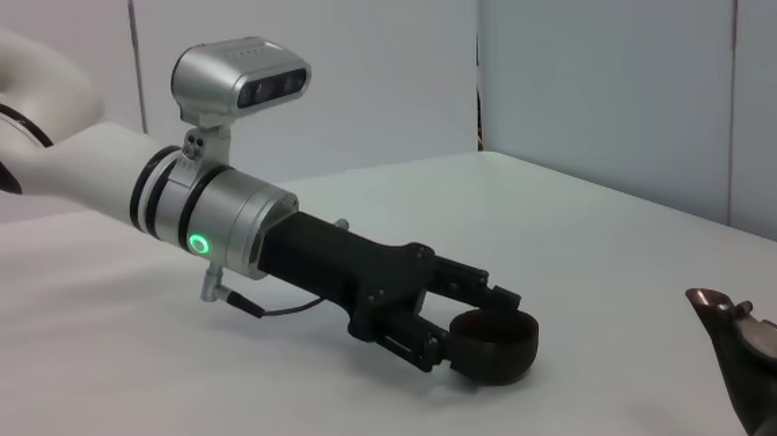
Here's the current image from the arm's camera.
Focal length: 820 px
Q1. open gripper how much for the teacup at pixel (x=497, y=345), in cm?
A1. About 5.0 cm, judging by the image.

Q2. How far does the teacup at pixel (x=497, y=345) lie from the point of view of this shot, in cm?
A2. 44.5 cm, roughly.

